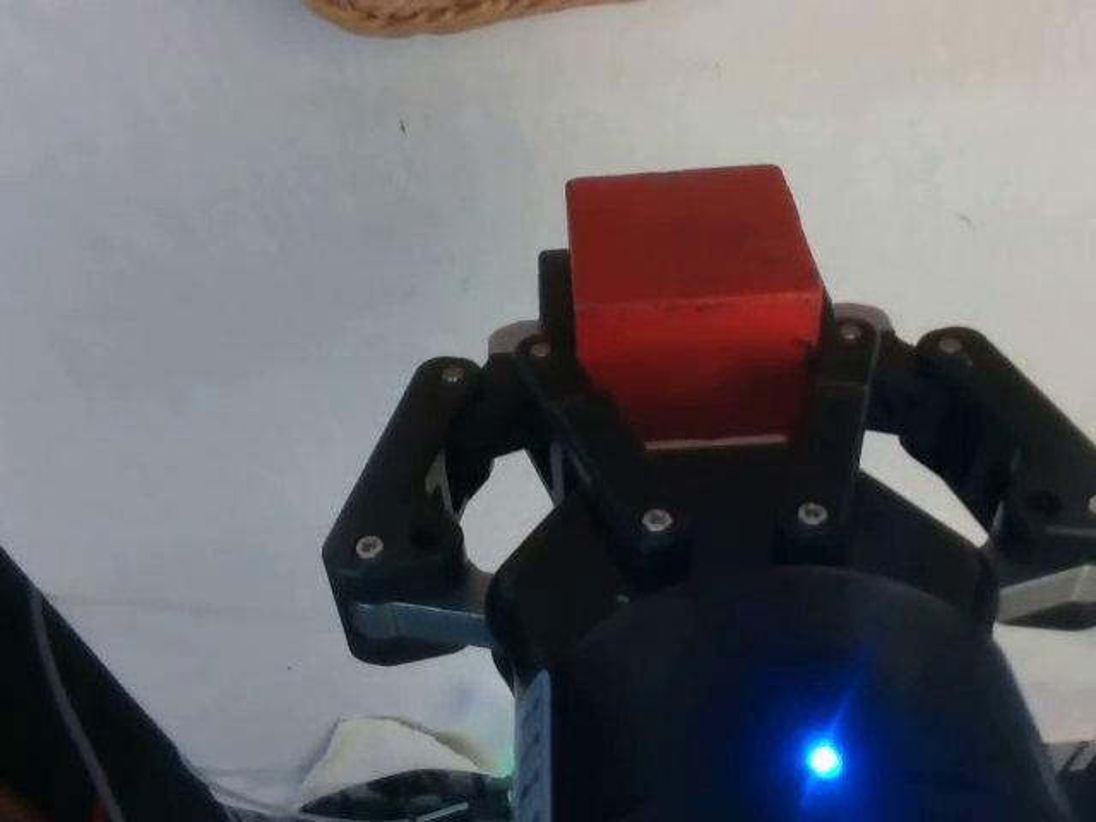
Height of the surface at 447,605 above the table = 28.8 centimetres
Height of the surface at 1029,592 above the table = 29.4 centimetres
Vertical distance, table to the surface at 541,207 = 0.0 centimetres
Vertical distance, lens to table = 36.8 centimetres
